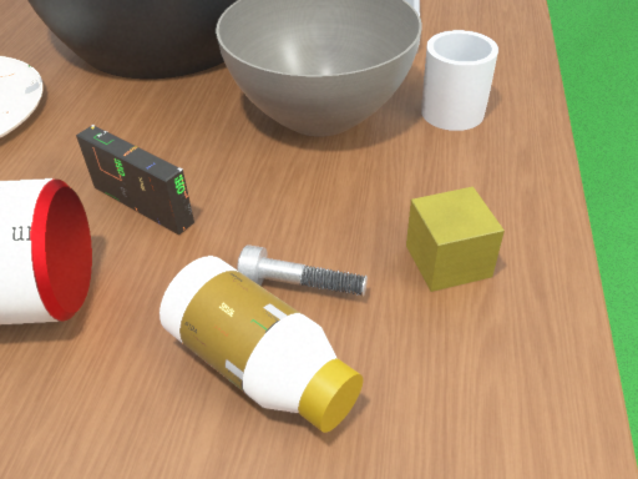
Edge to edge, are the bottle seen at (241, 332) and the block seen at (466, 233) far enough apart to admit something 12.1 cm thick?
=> no
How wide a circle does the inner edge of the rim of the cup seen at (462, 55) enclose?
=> 4.1 cm
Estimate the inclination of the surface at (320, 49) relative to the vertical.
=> 35°
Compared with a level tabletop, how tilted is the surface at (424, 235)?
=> 89°
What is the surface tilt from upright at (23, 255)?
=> 42°
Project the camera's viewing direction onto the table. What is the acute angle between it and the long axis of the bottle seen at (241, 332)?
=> 48°
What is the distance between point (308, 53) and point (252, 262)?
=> 22.4 cm
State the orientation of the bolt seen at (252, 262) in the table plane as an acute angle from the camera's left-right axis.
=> 14°
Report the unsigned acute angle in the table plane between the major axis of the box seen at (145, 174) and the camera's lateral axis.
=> 36°
